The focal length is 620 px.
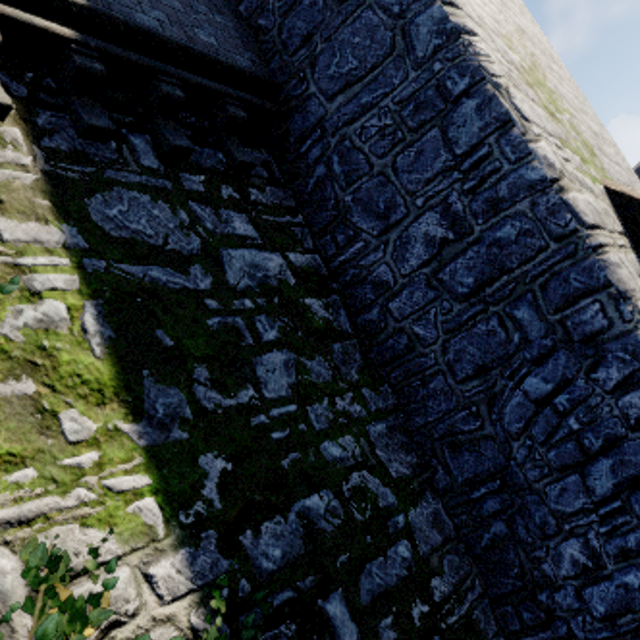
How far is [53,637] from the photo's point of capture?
3409 mm

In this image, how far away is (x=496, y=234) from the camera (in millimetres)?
6769

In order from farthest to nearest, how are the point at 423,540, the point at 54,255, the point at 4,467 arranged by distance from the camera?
the point at 423,540 → the point at 54,255 → the point at 4,467

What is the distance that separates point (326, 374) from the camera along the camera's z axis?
692 cm

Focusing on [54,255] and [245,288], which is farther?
[245,288]

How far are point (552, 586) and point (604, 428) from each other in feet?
6.33

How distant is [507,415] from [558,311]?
1.25 m

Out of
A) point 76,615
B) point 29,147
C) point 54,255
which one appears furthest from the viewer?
point 29,147

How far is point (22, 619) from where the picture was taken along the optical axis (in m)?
3.70

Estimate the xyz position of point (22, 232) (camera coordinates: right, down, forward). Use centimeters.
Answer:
(-236, -70, 505)

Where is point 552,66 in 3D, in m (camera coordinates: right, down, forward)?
(4.84, -5.26, 12.49)

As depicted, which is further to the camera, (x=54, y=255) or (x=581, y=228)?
(x=581, y=228)

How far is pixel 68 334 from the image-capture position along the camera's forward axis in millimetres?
4873

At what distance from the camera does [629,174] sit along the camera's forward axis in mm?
12961

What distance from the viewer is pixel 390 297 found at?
7.64 meters

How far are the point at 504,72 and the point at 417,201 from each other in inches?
73.0

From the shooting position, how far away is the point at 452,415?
7193 millimetres

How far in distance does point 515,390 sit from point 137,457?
4010 mm

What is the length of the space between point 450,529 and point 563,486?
1545 millimetres

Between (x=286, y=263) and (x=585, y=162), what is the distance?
4533 millimetres

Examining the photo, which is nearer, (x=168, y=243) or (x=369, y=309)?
(x=168, y=243)

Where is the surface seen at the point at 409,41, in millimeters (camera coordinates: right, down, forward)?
(1092, -3343, 7323)

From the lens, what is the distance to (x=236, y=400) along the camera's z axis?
5.76 metres
